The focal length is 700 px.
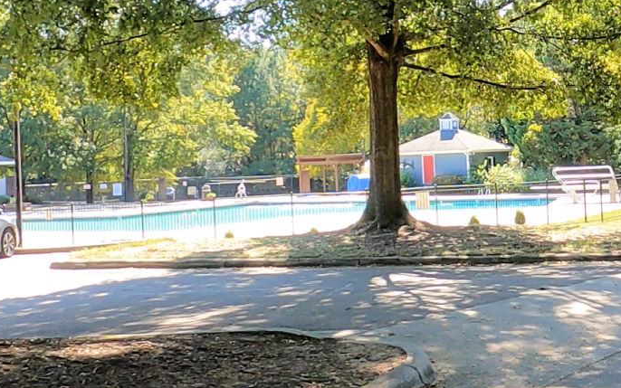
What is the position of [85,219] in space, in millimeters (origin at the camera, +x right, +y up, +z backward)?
(-10288, -1158, -32128)

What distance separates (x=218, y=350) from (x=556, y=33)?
13.7 metres

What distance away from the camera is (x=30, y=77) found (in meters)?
14.2

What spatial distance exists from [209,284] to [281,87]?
54.7 meters

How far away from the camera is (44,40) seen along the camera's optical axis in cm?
1208

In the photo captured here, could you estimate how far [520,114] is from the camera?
2096cm

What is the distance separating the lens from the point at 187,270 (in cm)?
1413

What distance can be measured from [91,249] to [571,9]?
12.8 m

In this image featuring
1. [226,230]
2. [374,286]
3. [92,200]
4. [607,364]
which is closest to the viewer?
[607,364]

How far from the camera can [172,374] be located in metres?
5.58

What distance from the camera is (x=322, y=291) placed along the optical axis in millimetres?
10441

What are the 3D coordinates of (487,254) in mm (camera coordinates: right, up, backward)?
(3379, -1158, -13295)

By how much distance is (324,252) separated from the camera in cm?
1452

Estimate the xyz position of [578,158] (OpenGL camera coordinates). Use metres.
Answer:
(16.69, 2.20, -43.32)

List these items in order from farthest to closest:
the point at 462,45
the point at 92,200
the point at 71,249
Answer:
1. the point at 92,200
2. the point at 71,249
3. the point at 462,45

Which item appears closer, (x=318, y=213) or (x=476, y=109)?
(x=318, y=213)

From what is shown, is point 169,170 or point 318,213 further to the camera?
point 169,170

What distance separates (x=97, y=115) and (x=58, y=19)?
38.6m

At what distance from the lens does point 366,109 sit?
22.7m

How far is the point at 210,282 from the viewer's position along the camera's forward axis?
39.9ft

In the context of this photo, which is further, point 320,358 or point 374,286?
point 374,286

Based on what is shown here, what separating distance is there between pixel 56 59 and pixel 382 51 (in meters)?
7.45

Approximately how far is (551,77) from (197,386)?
1679cm
